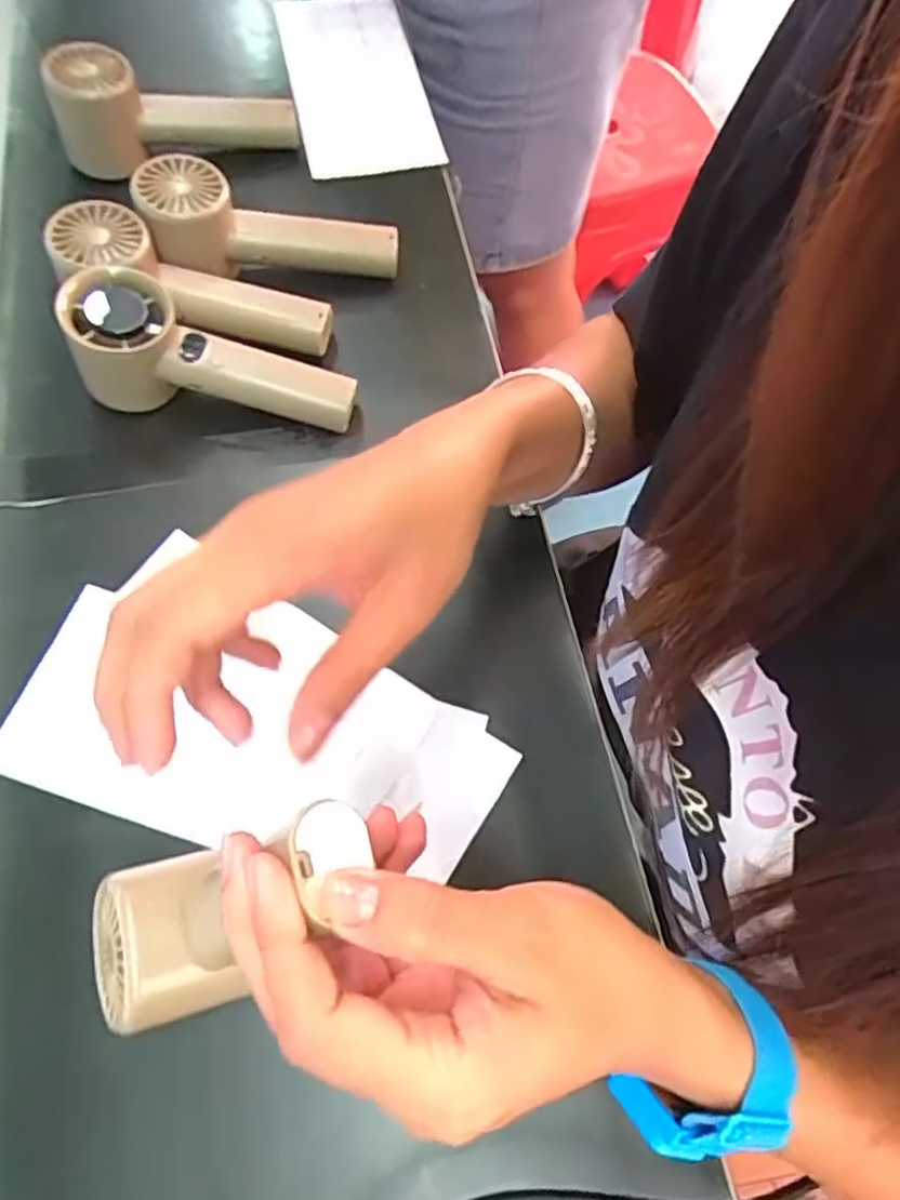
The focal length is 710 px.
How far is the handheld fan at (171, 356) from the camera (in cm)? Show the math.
Edge pixels: (59, 288), (346, 432)
Real size ≈ 18.7 cm
Size in the image = √((346 - 59)² + (432 - 288)²) = 321 px
Distance = focal length × real size / size in the image = 710 × 18.7 / 321 = 41.4 cm
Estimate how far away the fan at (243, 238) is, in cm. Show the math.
Edge pixels: (130, 180), (396, 276)
Real size ≈ 18.1 cm
Size in the image = √((396 - 130)² + (276 - 180)²) = 283 px
Distance = focal length × real size / size in the image = 710 × 18.1 / 283 = 45.4 cm
